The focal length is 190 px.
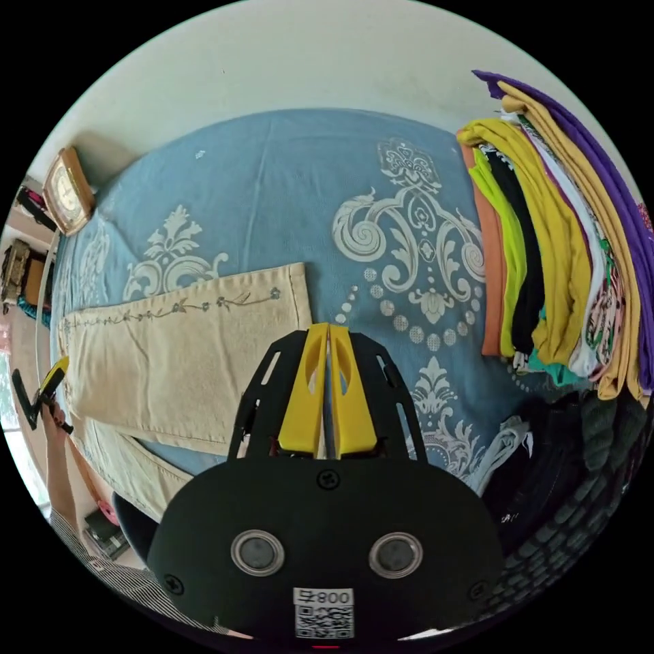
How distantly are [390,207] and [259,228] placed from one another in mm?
184

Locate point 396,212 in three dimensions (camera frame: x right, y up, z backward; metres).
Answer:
(0.093, 0.171, -0.228)

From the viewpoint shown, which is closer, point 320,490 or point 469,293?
point 320,490

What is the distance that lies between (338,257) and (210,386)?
0.779 feet

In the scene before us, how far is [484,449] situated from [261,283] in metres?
0.417

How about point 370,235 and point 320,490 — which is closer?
point 320,490

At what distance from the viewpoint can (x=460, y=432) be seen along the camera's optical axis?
21.6cm

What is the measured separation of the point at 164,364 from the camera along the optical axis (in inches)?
8.75

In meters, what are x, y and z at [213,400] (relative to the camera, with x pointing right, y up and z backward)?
(-0.159, -0.090, -0.222)

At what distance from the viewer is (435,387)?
22.0cm

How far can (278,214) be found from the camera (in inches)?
8.97

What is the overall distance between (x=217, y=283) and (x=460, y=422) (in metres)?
0.387

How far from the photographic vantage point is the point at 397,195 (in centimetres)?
22.9

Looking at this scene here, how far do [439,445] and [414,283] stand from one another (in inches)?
8.80

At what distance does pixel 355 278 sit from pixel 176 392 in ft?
0.989

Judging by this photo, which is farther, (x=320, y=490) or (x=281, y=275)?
(x=281, y=275)

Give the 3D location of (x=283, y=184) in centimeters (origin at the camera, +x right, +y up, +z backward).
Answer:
(-7.1, 22.1, -22.8)

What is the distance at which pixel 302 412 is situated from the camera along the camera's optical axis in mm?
69

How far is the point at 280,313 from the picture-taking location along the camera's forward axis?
22.4 cm

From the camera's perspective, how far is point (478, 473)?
21.1cm

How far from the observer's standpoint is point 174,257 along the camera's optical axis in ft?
0.750
